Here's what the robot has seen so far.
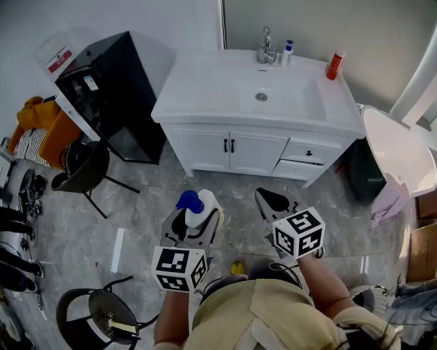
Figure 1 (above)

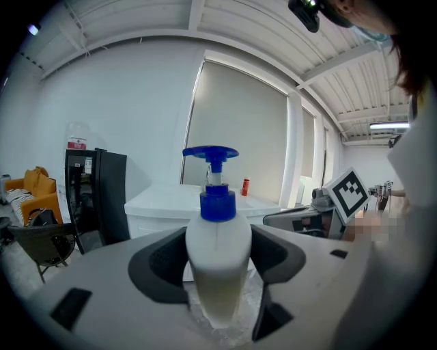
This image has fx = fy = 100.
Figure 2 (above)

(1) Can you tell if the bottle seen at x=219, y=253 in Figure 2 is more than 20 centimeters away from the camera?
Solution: No.
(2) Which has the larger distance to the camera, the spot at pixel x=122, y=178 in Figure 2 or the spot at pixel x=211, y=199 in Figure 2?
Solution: As for the spot at pixel x=122, y=178 in Figure 2 and the spot at pixel x=211, y=199 in Figure 2, the farther away is the spot at pixel x=122, y=178 in Figure 2.
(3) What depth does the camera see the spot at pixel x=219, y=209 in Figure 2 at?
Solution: The camera sees the spot at pixel x=219, y=209 in Figure 2 at a depth of 9.0 centimeters.
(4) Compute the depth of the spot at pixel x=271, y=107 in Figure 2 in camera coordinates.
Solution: The camera sees the spot at pixel x=271, y=107 in Figure 2 at a depth of 139.0 centimeters.
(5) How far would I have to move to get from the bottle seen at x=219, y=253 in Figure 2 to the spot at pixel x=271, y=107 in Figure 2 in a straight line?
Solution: A string stretched from the bottle seen at x=219, y=253 in Figure 2 to the spot at pixel x=271, y=107 in Figure 2 would measure 195.0 centimeters.
